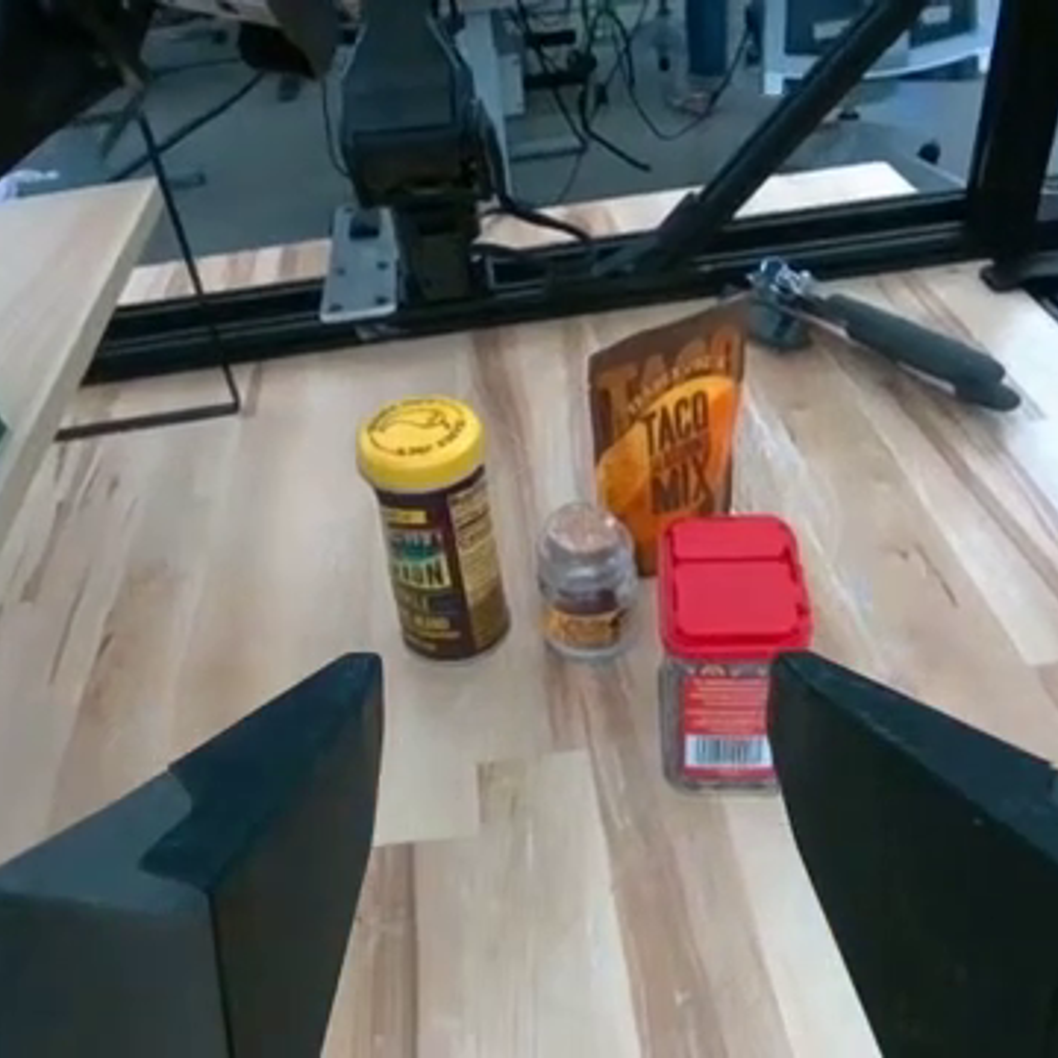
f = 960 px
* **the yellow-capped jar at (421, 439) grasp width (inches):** 1.6
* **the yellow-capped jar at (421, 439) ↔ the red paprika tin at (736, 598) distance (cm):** 12.8
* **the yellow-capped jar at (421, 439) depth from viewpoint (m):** 0.355
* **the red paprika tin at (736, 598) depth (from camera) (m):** 0.313
